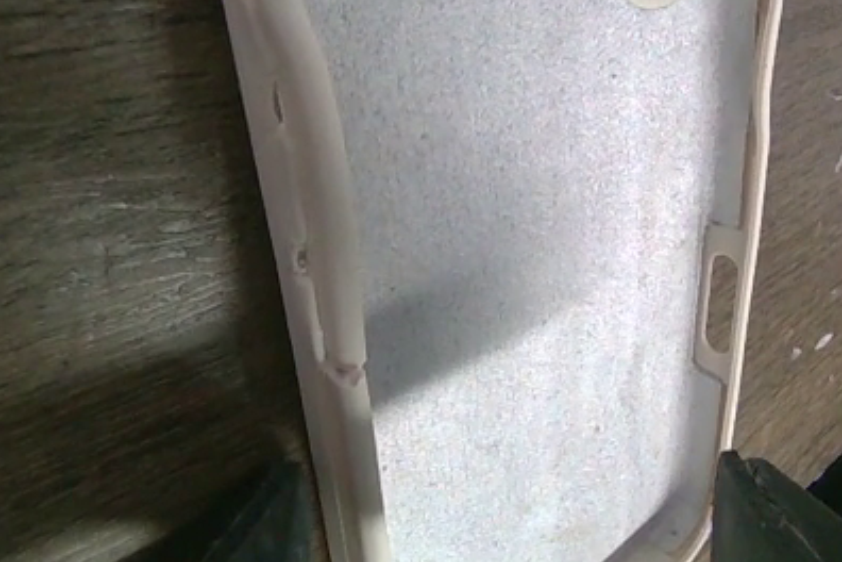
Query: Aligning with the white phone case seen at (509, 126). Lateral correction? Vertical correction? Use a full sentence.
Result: Aiming the tool tip at the white phone case without moving forward requires 0.0 in left and 1.5 in up.
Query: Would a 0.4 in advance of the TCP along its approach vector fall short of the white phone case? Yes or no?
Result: yes
